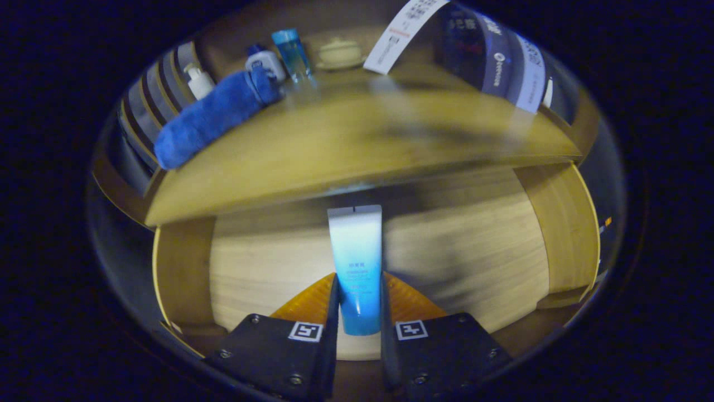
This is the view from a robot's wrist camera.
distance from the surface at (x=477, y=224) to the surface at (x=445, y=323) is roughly 0.163 m
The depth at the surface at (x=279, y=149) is 0.111 m.
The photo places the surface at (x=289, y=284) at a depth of 0.182 m.
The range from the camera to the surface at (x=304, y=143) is 0.109 m.
